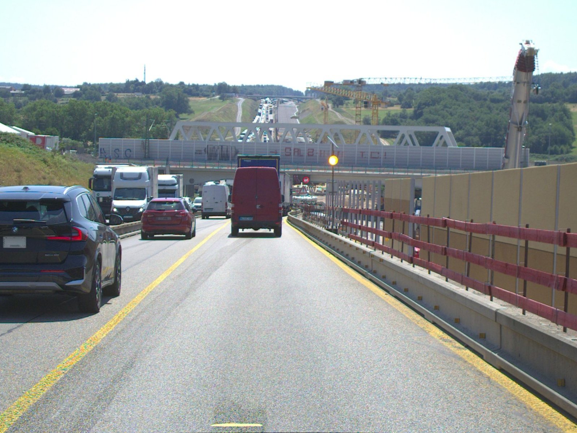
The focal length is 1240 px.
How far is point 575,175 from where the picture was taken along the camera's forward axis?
3413 centimetres

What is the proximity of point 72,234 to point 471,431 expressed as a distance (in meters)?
7.50

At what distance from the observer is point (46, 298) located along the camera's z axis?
14.7 meters

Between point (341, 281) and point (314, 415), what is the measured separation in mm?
13650

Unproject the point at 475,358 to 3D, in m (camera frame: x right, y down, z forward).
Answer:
(1.79, 1.35, 11.89)

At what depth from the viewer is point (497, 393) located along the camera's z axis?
9.74 m

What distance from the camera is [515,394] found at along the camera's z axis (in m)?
9.70

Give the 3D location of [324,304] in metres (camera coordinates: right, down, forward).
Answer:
(0.50, 1.24, 17.58)

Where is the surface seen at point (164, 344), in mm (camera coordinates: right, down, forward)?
(-1262, 1297, 12584)

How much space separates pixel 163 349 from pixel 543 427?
4894 millimetres

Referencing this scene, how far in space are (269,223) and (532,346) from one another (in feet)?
118

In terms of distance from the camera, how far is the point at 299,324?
14.9 metres

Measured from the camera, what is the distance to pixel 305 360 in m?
11.5

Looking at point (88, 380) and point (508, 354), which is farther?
point (508, 354)

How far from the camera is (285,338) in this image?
13253 mm

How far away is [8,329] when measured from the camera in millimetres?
13719

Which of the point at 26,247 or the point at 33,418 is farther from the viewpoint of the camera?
the point at 26,247

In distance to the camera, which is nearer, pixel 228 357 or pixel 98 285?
pixel 228 357

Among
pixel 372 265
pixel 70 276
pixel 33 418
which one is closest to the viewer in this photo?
pixel 33 418

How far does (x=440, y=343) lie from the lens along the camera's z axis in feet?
42.9

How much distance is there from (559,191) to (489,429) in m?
28.6

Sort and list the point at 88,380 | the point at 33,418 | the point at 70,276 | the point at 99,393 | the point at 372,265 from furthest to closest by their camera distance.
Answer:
1. the point at 372,265
2. the point at 70,276
3. the point at 88,380
4. the point at 99,393
5. the point at 33,418

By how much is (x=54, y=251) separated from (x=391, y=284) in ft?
26.9
